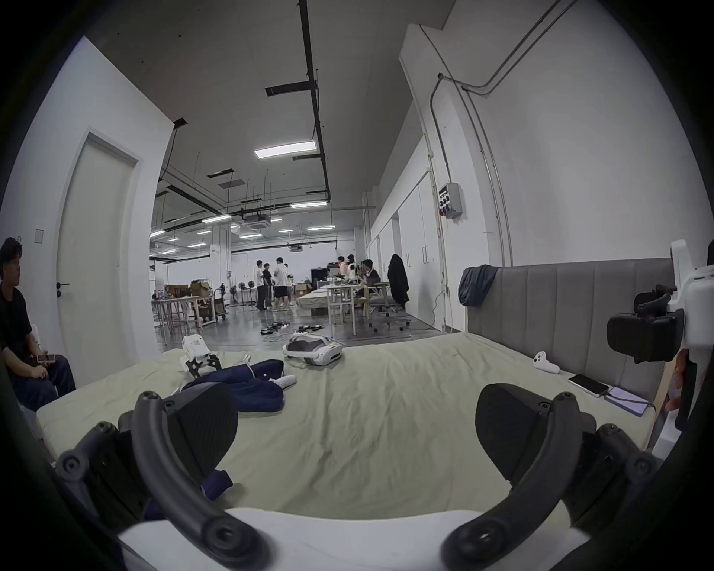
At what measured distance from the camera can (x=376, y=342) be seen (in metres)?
2.72

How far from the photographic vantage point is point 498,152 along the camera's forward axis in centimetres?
173.0

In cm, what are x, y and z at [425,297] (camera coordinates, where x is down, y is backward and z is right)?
(19.8, -347.3, 115.6)

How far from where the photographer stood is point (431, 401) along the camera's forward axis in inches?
21.07

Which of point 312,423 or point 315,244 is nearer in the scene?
point 312,423

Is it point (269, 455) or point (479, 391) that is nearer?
point (269, 455)

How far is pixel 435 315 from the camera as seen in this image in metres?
3.09

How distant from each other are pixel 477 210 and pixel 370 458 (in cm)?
221.2

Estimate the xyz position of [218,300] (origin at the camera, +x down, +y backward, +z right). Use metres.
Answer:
(0.405, -5.185, -3.925)

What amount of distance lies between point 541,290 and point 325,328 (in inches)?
137.04

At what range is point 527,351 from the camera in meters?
0.68

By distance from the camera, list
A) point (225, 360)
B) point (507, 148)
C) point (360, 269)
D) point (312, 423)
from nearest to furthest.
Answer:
point (312, 423) < point (225, 360) < point (507, 148) < point (360, 269)

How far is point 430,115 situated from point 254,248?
5.93 m

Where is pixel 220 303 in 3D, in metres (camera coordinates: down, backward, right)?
(0.490, -5.210, -3.891)

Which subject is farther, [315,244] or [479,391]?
[315,244]

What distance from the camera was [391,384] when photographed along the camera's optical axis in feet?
2.20

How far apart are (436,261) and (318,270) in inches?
157.08

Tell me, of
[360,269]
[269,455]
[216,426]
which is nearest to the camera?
[216,426]

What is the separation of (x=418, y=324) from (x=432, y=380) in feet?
9.71

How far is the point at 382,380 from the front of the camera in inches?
27.82

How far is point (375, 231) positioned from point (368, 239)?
1.088 ft

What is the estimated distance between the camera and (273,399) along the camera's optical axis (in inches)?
21.70

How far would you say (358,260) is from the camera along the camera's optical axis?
20.817 ft
